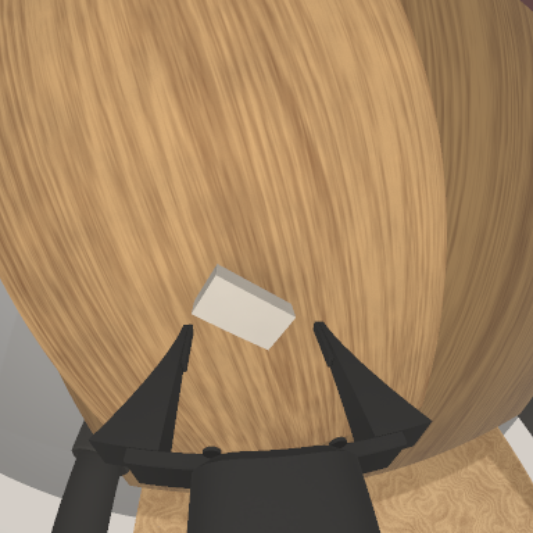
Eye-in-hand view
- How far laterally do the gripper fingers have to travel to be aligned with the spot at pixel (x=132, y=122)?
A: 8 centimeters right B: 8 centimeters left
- B: 8 centimeters left
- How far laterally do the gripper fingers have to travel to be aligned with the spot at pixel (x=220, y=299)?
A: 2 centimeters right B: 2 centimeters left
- B: 2 centimeters left
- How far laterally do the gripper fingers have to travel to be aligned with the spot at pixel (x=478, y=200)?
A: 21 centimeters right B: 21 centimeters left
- A: 21 centimeters right
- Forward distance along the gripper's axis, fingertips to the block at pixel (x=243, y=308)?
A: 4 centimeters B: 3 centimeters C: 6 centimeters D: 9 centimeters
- A: 4 centimeters
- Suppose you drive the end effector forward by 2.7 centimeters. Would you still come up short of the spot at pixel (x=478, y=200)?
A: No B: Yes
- B: Yes
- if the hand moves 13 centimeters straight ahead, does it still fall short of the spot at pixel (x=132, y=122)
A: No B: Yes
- A: No
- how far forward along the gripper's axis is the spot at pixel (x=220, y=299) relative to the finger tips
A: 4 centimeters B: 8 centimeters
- A: 4 centimeters
